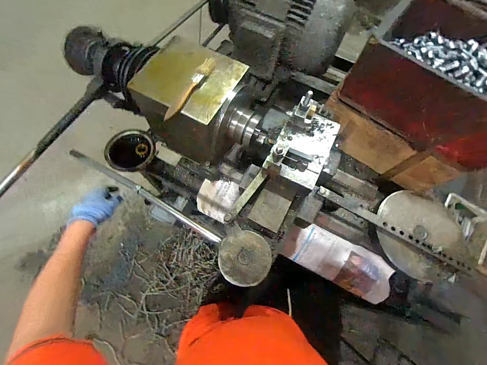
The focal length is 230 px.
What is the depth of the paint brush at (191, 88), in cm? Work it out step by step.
Edge pixels: (210, 58), (166, 120)
True span parallel to the image plane ≈ 13.6 cm
Span in the image = sqrt((210 - 166)^2 + (120 - 58)^2) = 76 px
Distance from the camera = focal length * true span / span in the image = 230 * 13.6 / 76 = 41.2 cm
